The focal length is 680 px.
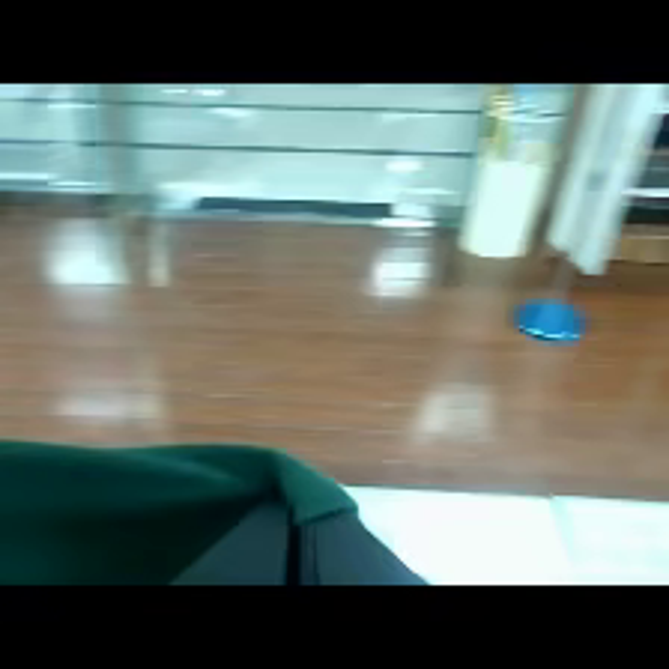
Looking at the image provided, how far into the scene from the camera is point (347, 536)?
0.156 m

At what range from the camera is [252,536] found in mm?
155

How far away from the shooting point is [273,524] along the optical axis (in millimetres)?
164
